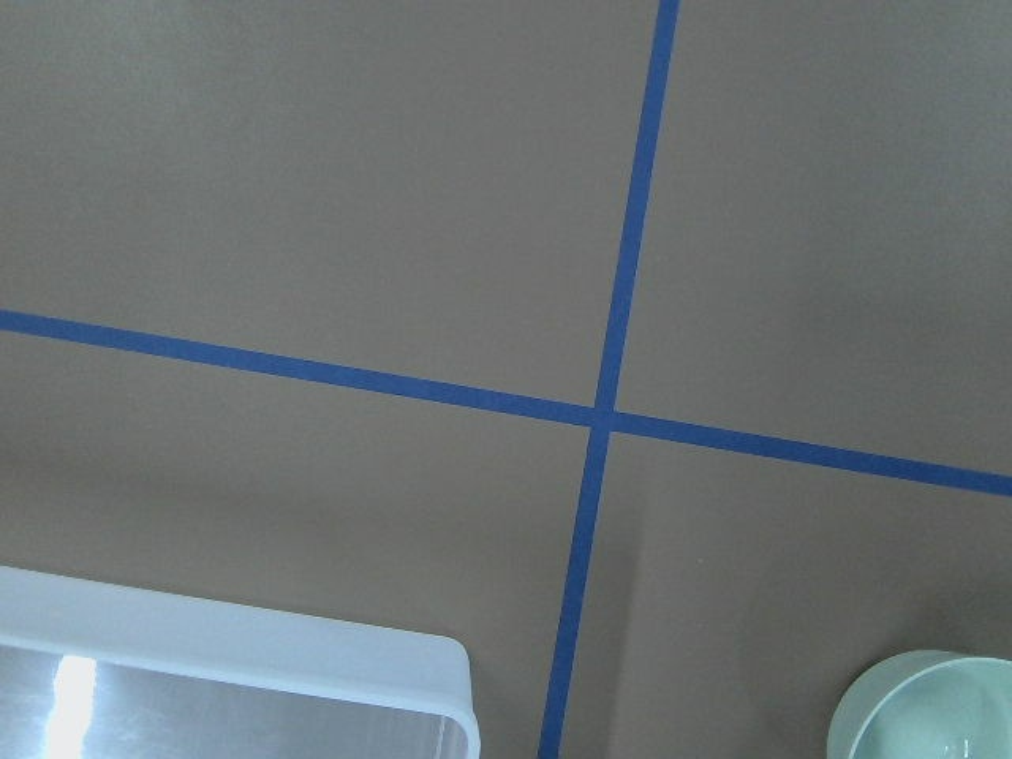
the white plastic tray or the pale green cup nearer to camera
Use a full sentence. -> Checking the white plastic tray against the pale green cup, the one with less depth is the white plastic tray.
